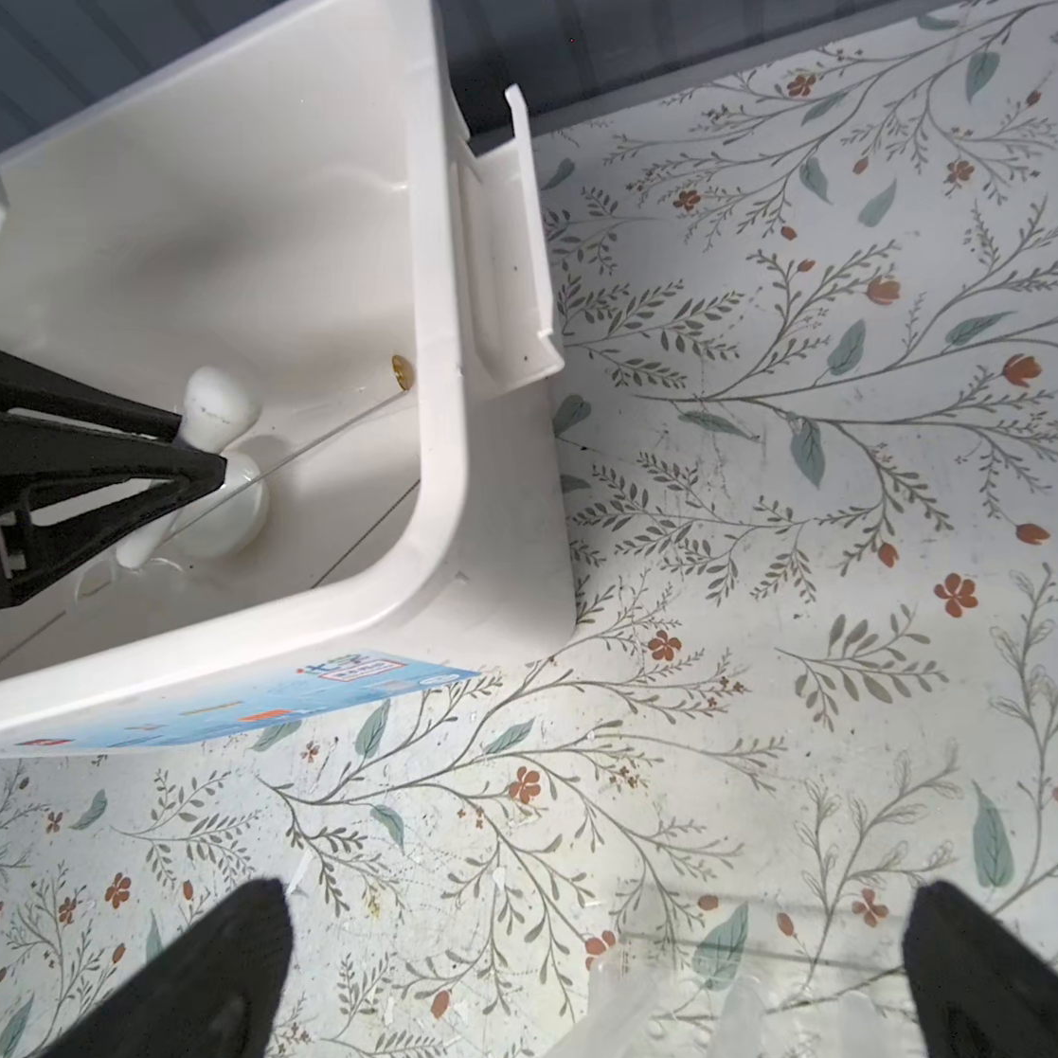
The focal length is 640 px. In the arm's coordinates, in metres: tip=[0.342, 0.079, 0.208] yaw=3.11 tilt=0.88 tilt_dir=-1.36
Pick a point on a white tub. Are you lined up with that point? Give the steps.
White tub: pixel (262, 219)
Spot straight below the gripper: (722, 853)
Gap right in the picture ≈ -0.179 m
Gap up in the picture ≈ 0.257 m
Picture right, in the arm's axes = (cos(yaw), sin(yaw)) = (cos(3.11), sin(3.11)) = (-1.000, 0.032)
Picture up, in the arm's axes = (-sin(yaw), cos(yaw)) = (-0.032, -1.000)
Move = gap right * picture right + gap up * picture up = -0.179 * (-1.000, 0.032) + 0.257 * (-0.032, -1.000) = (0.171, -0.263) m
Goal = tip + move = (0.342, 0.079) + (0.171, -0.263) = (0.513, -0.184) m
Distance to move = sqrt(0.171^2 + (-0.263)^2) = 0.314 m
Lined up (within 0.02 m)? 0.314 >= 0.02, so no
